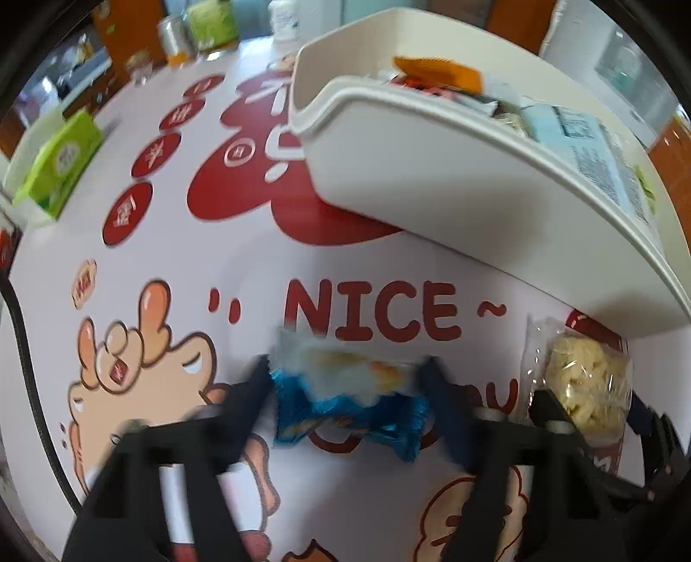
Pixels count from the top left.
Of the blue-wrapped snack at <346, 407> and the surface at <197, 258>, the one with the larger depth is the surface at <197, 258>.
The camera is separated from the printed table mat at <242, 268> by fourteen centimetres.
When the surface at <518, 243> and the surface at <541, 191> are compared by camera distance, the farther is the surface at <518, 243>.
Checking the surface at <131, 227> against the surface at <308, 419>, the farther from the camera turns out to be the surface at <131, 227>.
